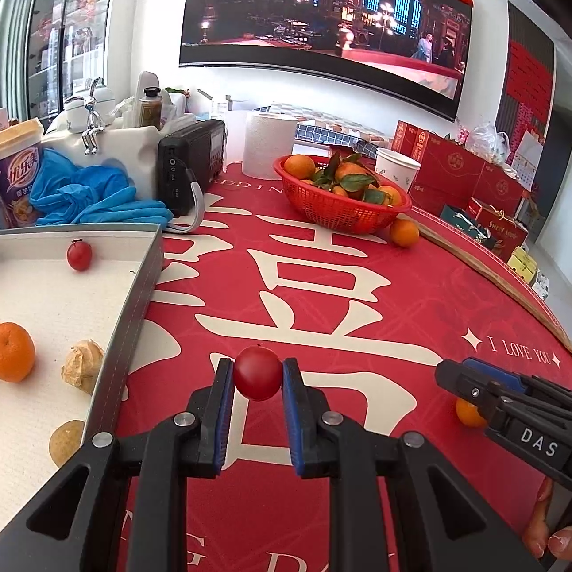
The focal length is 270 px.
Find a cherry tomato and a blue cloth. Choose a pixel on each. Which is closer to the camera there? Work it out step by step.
Cherry tomato: at (257, 367), depth: about 10.2 cm
Blue cloth: at (69, 193), depth: about 20.2 cm
Comparison: 10.2 < 20.2
Answer: cherry tomato
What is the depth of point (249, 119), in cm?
32.5
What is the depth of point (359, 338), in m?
0.179
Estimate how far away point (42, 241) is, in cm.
18.7
